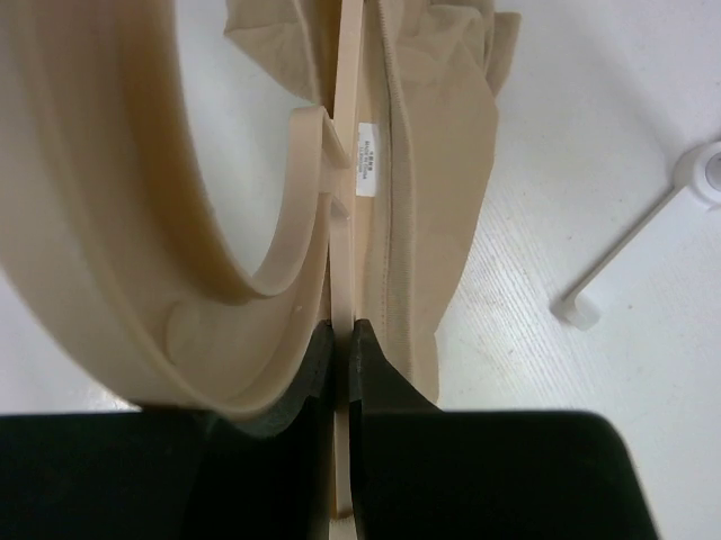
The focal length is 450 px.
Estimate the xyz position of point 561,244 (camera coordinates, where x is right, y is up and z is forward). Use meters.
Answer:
(0.189, 0.027, 0.422)

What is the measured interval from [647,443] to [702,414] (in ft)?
0.192

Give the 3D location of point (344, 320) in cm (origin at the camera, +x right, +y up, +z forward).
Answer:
(-0.6, -1.4, 13.4)

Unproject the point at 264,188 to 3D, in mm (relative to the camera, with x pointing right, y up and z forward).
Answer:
(-97, 83, 437)

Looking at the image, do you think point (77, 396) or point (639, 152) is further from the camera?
point (77, 396)

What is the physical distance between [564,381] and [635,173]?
0.209 metres

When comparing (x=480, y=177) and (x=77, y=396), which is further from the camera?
(x=77, y=396)

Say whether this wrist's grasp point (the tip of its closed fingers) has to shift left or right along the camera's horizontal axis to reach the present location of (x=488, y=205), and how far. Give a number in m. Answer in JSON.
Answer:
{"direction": "right", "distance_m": 0.125}

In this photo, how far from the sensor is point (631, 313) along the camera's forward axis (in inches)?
16.53

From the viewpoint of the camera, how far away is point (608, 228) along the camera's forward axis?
16.51 inches

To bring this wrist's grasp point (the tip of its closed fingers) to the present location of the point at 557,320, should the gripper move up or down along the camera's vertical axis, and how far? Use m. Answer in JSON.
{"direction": "down", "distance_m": 0.026}

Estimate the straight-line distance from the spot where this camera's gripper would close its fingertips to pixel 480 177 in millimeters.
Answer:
316

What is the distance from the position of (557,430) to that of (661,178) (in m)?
0.478

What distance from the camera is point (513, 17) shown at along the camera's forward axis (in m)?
0.417

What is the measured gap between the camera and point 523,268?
42.5 centimetres

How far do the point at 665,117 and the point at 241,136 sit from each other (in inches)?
15.91

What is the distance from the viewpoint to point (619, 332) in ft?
1.382

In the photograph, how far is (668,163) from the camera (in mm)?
415

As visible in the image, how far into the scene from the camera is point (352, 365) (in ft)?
0.339

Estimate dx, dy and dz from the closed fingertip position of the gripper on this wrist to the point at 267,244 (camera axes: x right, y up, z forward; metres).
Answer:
(-0.088, 0.047, 0.288)

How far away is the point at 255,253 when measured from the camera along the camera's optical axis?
0.439 m

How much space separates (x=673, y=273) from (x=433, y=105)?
10.89 inches

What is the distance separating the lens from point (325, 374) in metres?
0.098

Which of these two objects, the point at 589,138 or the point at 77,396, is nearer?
the point at 589,138

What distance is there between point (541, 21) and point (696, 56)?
0.482ft
